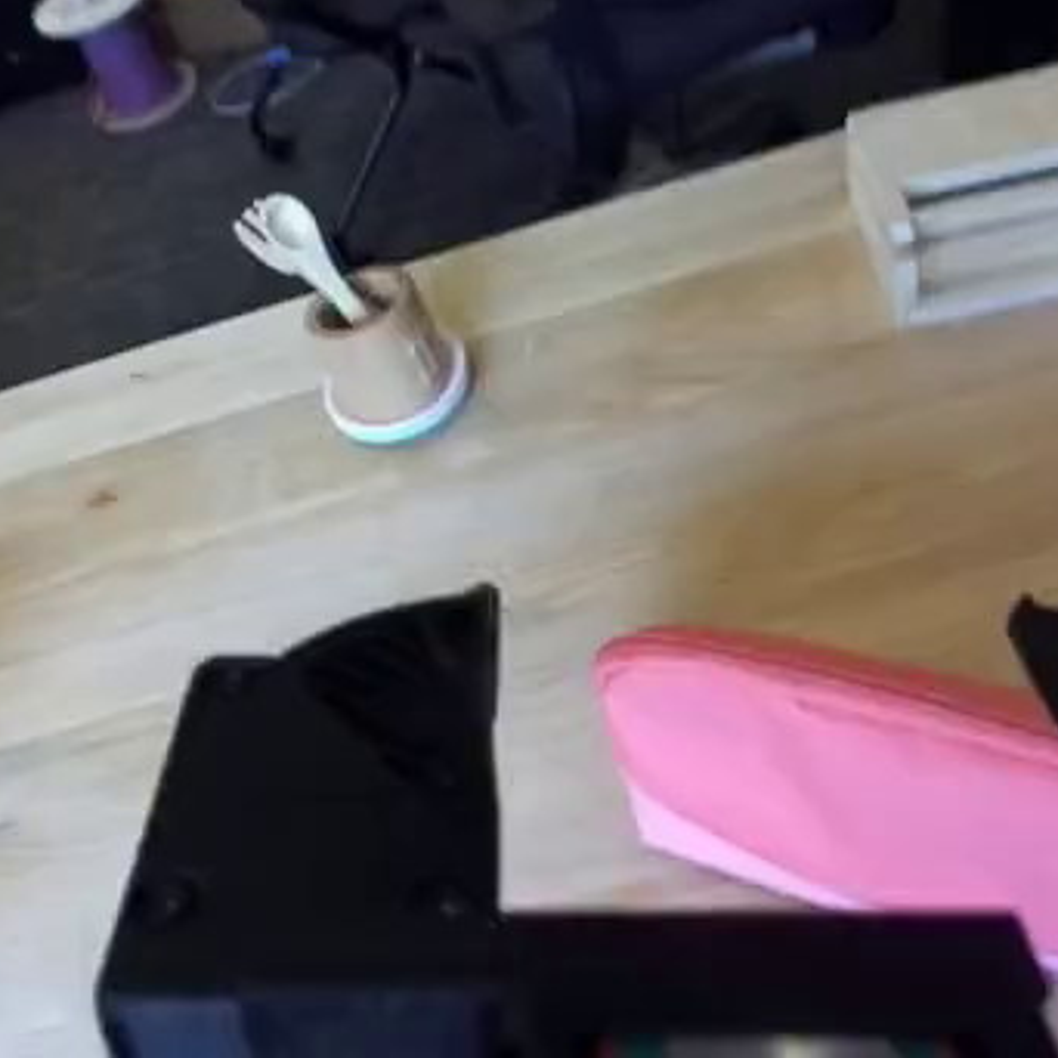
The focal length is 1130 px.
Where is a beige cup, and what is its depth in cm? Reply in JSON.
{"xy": [385, 357], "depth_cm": 55.3}
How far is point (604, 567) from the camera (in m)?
0.49
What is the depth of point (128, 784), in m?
0.49
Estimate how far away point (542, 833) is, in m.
0.43
